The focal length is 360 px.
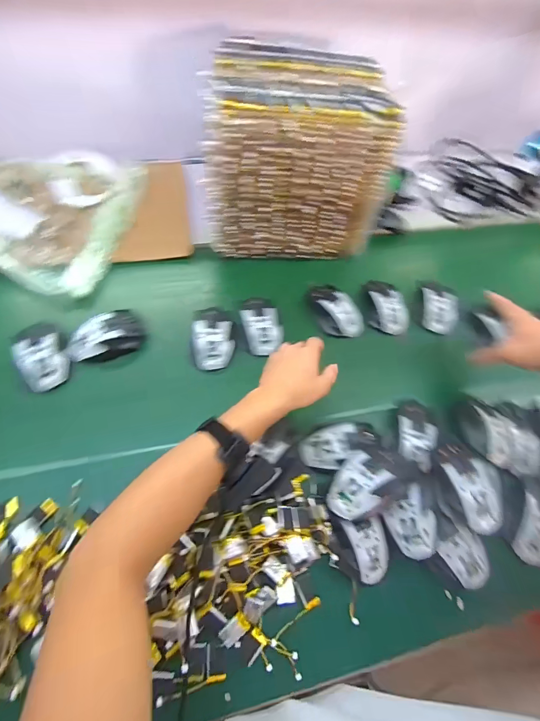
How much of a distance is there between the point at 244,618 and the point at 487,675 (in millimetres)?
513

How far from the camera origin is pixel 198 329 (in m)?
0.579

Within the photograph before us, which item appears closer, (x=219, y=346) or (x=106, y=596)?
(x=106, y=596)

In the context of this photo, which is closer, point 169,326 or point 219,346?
point 219,346

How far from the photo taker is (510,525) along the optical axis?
495 millimetres

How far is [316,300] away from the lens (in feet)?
2.128

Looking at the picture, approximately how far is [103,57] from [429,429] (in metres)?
1.106

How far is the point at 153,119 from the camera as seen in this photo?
3.290ft

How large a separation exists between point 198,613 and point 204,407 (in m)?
0.417

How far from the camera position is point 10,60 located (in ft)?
2.590

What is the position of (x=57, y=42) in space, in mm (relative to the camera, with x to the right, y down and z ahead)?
(-481, -720, 819)

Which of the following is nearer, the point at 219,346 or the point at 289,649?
the point at 289,649

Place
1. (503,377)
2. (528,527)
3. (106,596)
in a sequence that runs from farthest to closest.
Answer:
(503,377), (528,527), (106,596)

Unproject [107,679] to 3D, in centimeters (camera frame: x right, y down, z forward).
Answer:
(-10.6, 20.8, 23.5)

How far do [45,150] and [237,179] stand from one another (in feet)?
2.237

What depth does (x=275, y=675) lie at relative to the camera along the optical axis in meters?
0.400

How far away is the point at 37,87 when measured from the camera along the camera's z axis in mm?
847

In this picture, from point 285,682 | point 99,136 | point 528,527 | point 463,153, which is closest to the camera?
point 285,682

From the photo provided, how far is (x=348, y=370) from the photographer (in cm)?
77.9

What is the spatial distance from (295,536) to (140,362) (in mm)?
425

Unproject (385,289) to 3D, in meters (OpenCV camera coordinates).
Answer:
(0.217, -0.134, 0.682)

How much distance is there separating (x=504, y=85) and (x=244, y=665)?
5.136 feet

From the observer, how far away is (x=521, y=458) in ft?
1.772
